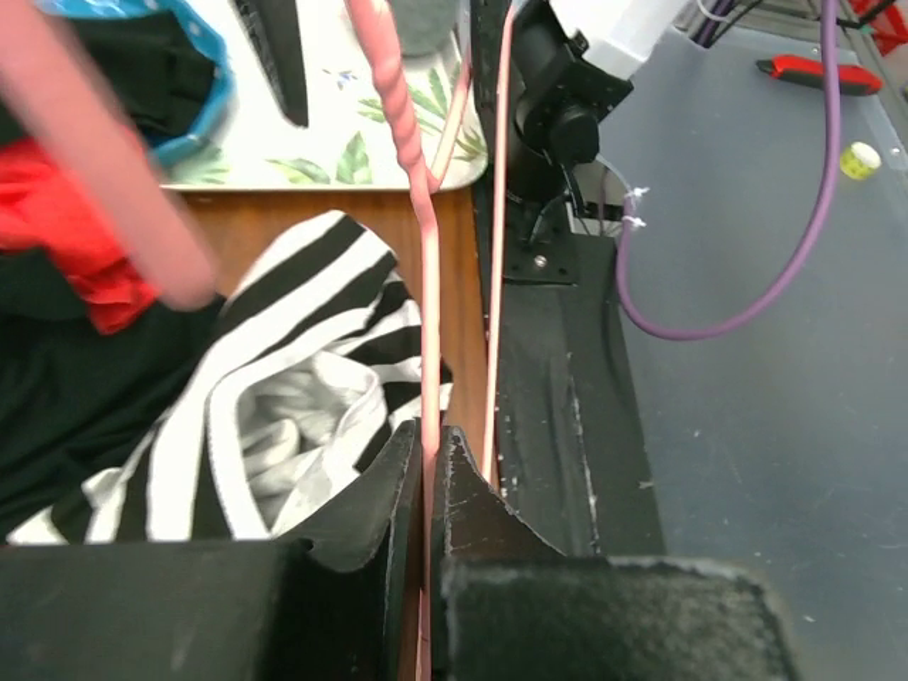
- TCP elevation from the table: 0.209 m
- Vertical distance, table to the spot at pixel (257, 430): 0.052 m
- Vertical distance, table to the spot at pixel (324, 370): 0.061 m
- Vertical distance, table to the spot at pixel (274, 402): 0.044 m
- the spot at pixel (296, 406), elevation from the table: 0.038 m
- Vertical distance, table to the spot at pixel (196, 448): 0.091 m
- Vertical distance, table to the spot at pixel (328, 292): 0.060 m
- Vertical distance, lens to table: 0.351 m
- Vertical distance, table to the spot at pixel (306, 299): 0.064 m
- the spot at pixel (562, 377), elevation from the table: 0.000 m
